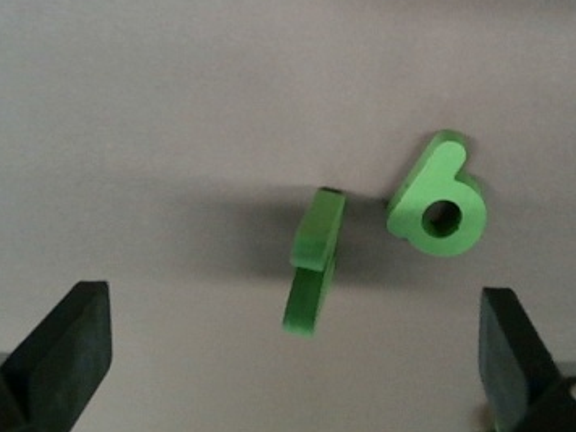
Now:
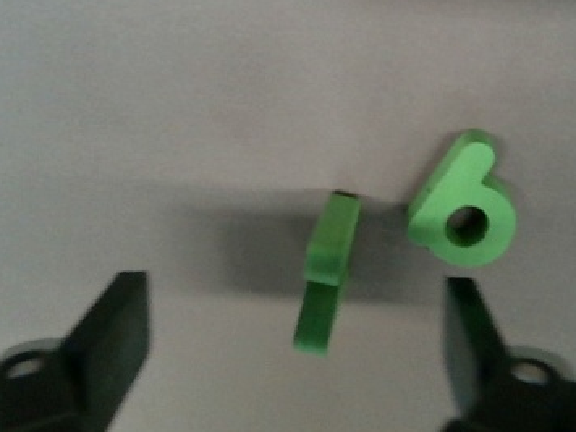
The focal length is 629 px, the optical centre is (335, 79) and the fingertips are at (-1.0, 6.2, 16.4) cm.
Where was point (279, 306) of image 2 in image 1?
[268, 291]
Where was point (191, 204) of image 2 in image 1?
[188, 200]
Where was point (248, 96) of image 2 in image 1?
[241, 100]
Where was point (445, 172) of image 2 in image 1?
[421, 168]
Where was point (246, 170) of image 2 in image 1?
[239, 168]
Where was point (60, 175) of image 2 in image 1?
[68, 174]
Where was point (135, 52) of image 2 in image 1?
[138, 61]
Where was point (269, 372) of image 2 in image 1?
[257, 352]
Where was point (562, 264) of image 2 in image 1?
[530, 254]
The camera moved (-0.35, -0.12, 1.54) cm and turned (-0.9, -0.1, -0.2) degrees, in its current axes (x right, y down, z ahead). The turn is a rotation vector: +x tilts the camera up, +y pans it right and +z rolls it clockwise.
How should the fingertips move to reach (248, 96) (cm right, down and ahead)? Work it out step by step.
In image 1: (241, 100)
Lens distortion: small
Corrected for the turn = (241, 100) rotated by (0.9, 0.1, 0.2) degrees = (242, 90)
Parallax in x = 242 - 248 = -6 px, too small to triangulate
Estimated depth: about 16.1 cm
Right of the camera = (x - centre x) * depth / focal length = (248 - 335) * 16.1 / 629 = -2.2 cm
Down from the camera = (y - centre y) * depth / focal length = (96 - 79) * 16.1 / 629 = 0.4 cm
From the fingertips = (right, down, depth) - fingertips = (-2.2, 0.4, 16.1) - (-1.0, 6.2, 16.4) = (-1.2, -5.8, -0.3) cm
Between the fingers? no
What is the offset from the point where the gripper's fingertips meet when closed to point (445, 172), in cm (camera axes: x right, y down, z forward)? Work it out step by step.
In image 1: (421, 168)
Lens distortion: small
Corrected for the turn = (421, 168) rotated by (0.9, 0.1, 0.2) degrees = (422, 158)
Parallax in x = 422 - 445 = -23 px
Pixels from centre = 422 - 335 = 87 px
Depth = (focal length * move right - pixels from centre * move ahead) / parallax = (629 * (-0.35) - 87 * 1.54) / (-23) = (-220.15 - 133.98) / (-23) = -354.13 / (-23) = 15.4 cm
Right of the camera = (x - centre x) * depth / focal length = (445 - 335) * 15.4 / 629 = 2.7 cm
Down from the camera = (y - centre y) * depth / focal length = (172 - 79) * 15.4 / 629 = 2.3 cm
From the fingertips = (right, down, depth) - fingertips = (2.7, 2.3, 15.4) - (-1.0, 6.2, 16.4) = (3.7, -3.9, -1.0) cm
Between the fingers? no
